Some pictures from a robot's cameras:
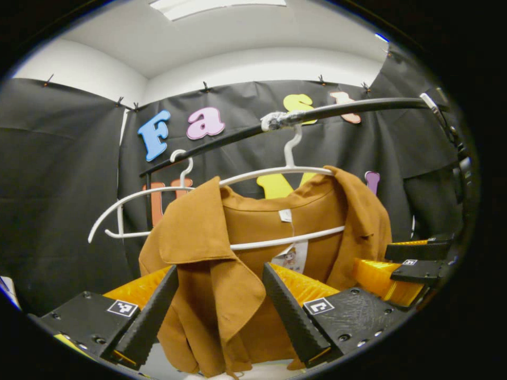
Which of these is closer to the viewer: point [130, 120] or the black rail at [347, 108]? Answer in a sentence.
The black rail at [347, 108] is the nearer one.
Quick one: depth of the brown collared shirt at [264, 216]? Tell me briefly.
Somewhere near 0.188m.
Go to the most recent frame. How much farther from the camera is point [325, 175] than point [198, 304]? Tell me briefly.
0.070m behind.
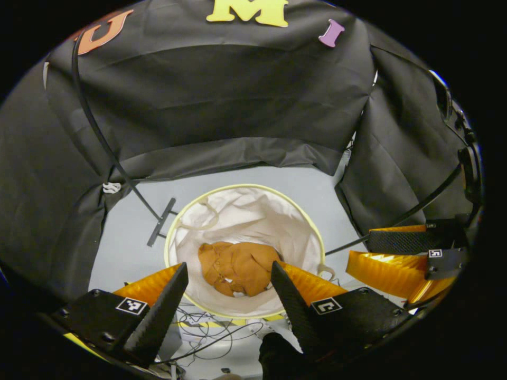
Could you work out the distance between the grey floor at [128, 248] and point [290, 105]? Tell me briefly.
~1.226m
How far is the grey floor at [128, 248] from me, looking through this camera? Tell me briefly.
0.717m.
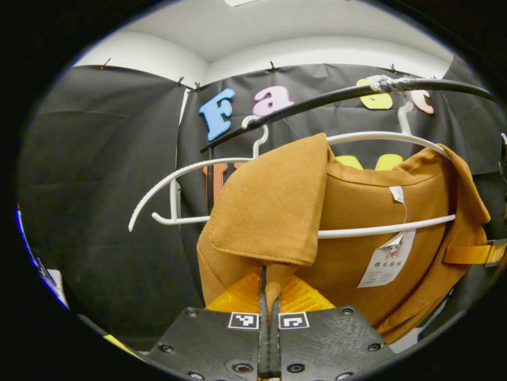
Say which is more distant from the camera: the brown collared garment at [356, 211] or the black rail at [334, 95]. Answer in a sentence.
The black rail, it's more distant.
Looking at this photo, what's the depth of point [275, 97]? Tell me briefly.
Around 0.728m.
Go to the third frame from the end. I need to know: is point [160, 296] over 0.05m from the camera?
yes
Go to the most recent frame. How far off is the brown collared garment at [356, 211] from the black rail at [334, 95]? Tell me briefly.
Just about 0.151m.
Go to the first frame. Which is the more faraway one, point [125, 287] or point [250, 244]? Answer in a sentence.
I'd go with point [250, 244].
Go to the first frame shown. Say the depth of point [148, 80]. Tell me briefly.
Estimated at 1.519m.
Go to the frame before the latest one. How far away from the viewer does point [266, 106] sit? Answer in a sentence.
It's about 0.720m away.
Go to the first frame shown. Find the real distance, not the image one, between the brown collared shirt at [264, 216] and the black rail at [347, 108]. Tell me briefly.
approx 0.178m
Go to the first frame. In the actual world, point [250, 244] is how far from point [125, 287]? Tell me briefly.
0.133m
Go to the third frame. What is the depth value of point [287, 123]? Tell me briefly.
Close to 0.705m.
